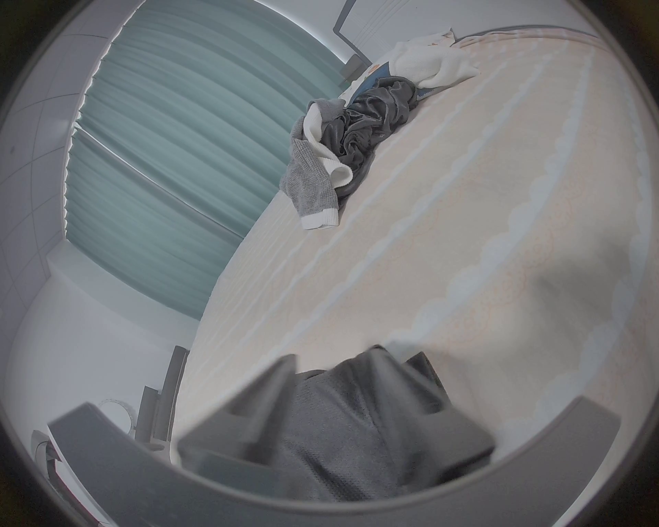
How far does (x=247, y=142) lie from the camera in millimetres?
1144

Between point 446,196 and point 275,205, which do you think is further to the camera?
point 275,205

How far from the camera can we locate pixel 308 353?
0.156 metres

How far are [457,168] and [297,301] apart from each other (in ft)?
0.731

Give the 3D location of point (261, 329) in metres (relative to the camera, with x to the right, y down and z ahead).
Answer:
(-0.105, 0.102, 0.256)

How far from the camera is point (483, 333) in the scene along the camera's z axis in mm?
68

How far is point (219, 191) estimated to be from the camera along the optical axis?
1.320m

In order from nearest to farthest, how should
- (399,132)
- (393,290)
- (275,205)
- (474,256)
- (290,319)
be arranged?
(474,256) < (393,290) < (290,319) < (399,132) < (275,205)

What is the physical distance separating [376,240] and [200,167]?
5.481 feet

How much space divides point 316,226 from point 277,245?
0.561 ft

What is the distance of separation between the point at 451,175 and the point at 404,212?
0.055 metres

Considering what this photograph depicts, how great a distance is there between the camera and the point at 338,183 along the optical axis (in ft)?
0.791

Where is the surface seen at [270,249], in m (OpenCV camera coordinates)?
(-0.150, -0.036, 0.441)

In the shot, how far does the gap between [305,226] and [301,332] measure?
18.5 centimetres

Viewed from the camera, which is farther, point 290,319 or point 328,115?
point 328,115

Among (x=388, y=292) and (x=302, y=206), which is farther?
(x=302, y=206)

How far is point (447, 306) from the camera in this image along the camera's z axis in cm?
9.0

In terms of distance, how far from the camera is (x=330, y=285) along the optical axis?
184 millimetres

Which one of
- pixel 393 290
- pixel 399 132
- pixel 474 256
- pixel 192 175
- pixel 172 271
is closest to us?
pixel 474 256

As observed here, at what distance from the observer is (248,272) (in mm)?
522

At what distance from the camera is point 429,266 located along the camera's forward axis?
111 millimetres

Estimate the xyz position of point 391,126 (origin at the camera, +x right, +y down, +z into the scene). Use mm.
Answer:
(106, -235, 248)
